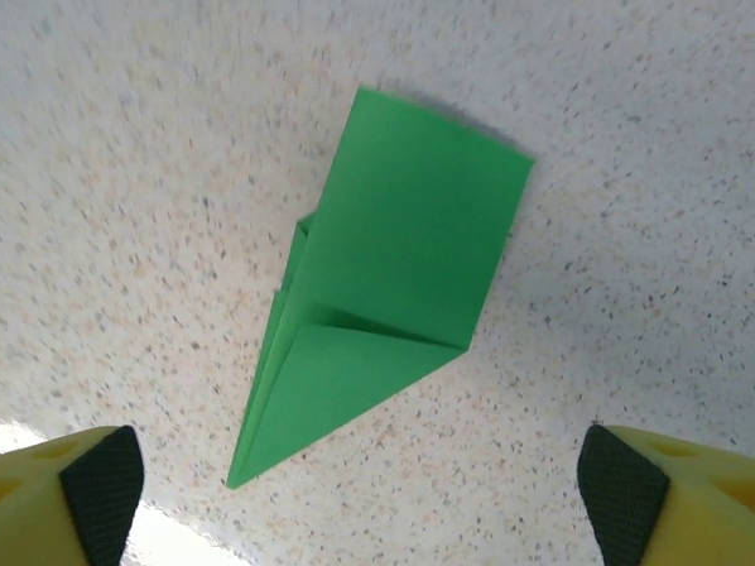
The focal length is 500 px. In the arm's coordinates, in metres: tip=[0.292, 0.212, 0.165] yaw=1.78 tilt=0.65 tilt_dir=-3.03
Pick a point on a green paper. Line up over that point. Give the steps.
Green paper: at (392, 265)
Spot straight below the gripper: (337, 397)
Gap right in the picture: about 0.026 m
Gap up in the picture: about 0.061 m
Picture right, in the arm's axes = (cos(yaw), sin(yaw)) = (cos(1.78), sin(1.78)) = (-0.208, 0.978)
Picture up, in the arm's axes = (-sin(yaw), cos(yaw)) = (-0.978, -0.208)
Move = gap right * picture right + gap up * picture up = 0.026 * (-0.208, 0.978) + 0.061 * (-0.978, -0.208) = (-0.065, 0.013) m
New position = tip + move = (0.292, 0.212) + (-0.065, 0.013) = (0.227, 0.225) m
Distance to move = sqrt((-0.065)^2 + 0.013^2) = 0.066 m
Already lined up (within 0.02 m)? 0.066 >= 0.02, so no
